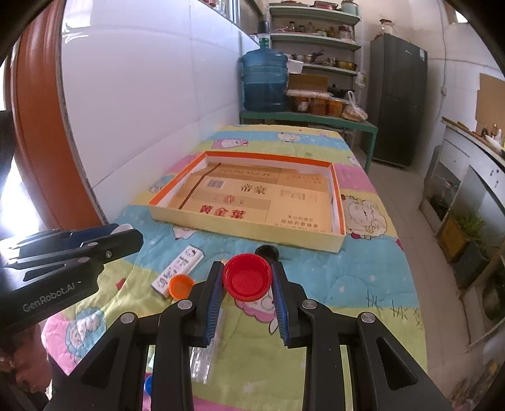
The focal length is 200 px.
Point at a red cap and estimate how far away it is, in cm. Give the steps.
Pixel: (248, 277)
Endpoints: (247, 253), (247, 302)
Size in the image = 302 - 253 = 49 px
Actual size ≈ 3.0 cm
Depth = focal length · actual size / size in the image = 200 · 3.0 / 49 = 12.2 cm
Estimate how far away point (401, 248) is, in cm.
23.7
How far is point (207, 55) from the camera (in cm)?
53.1
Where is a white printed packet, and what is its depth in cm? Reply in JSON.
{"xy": [178, 270], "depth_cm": 21.9}
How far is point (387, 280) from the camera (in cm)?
20.0
